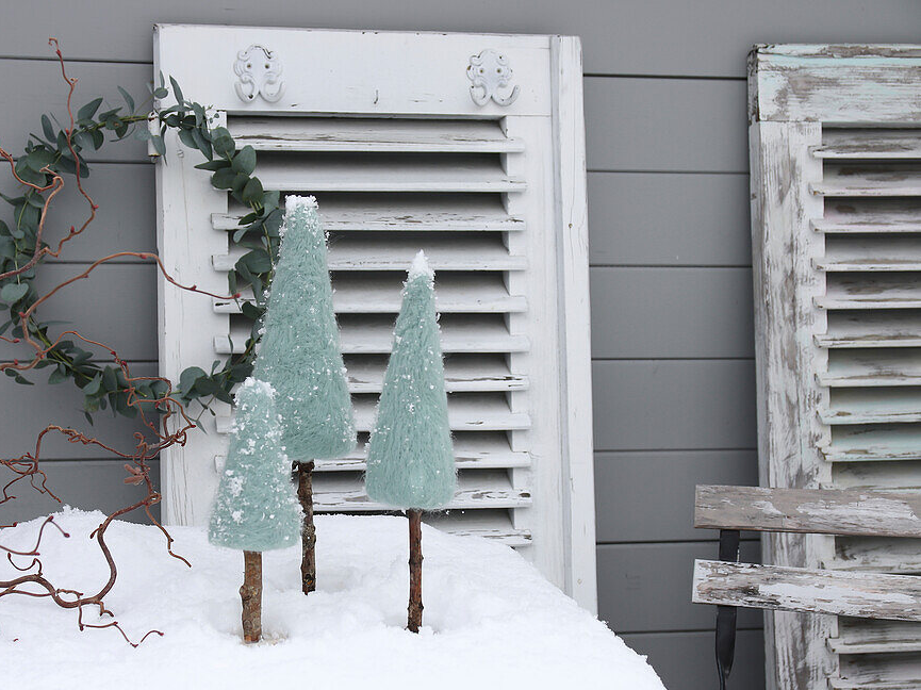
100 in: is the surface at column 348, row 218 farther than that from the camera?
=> No.
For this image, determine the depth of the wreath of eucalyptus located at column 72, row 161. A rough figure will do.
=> About 129 cm.
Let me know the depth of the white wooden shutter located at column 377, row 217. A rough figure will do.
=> About 133 cm.
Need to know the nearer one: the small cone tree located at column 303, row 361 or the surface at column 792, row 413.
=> The small cone tree located at column 303, row 361.
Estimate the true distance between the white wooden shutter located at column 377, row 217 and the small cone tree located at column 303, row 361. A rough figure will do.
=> About 41 cm.
